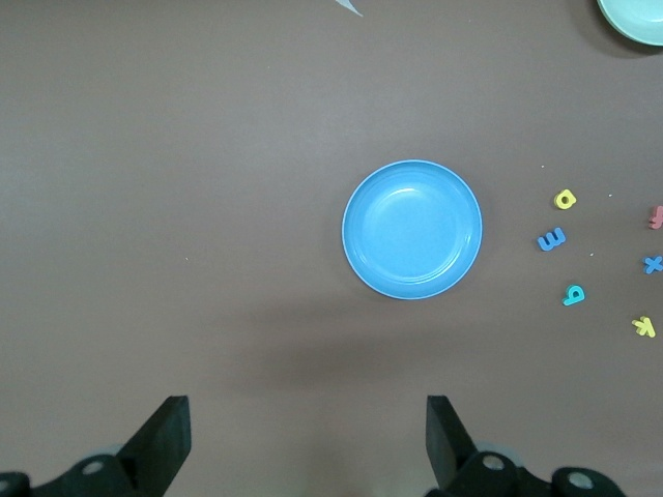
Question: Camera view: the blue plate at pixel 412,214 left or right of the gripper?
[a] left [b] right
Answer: [b]

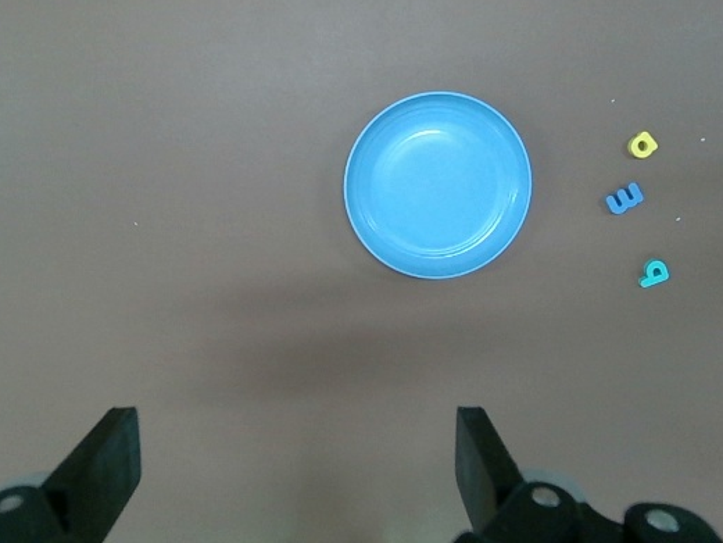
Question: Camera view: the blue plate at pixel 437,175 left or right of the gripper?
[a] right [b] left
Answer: [a]

